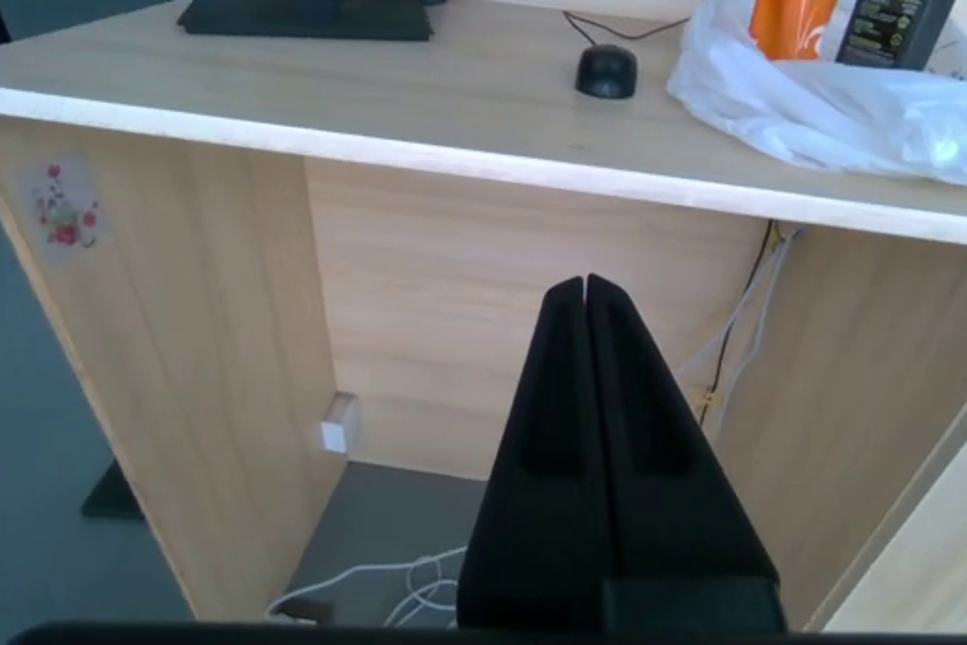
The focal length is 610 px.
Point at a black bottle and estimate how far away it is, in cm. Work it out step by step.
Position in the image: (904, 8)
Edge pixels: (856, 6), (938, 37)
Size in pixels = √((938 - 856)² + (37 - 6)²) = 88 px
True size ≈ 6.6 cm
Depth = focal length × true size / size in pixels = 610 × 6.6 / 88 = 45.8 cm
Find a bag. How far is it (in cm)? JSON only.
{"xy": [837, 116], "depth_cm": 36.9}
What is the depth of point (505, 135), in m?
0.397
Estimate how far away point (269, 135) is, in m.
0.384
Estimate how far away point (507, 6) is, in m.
0.690
